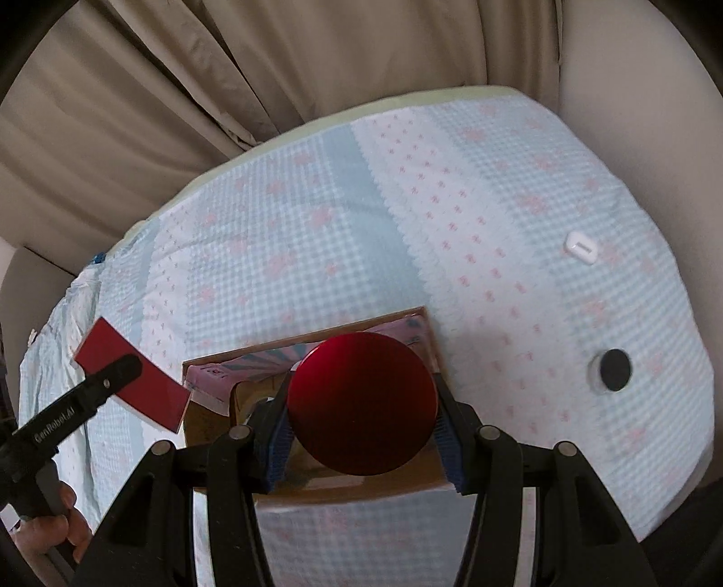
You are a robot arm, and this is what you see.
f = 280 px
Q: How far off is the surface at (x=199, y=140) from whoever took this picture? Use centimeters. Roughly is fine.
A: Roughly 56 cm from the viewpoint.
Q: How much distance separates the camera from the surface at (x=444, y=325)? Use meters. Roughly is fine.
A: About 0.33 m.
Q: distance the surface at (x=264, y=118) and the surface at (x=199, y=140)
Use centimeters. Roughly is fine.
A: ~20 cm
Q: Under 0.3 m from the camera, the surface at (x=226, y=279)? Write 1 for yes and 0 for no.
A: 0
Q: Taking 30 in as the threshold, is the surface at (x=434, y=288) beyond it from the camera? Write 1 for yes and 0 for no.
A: 0
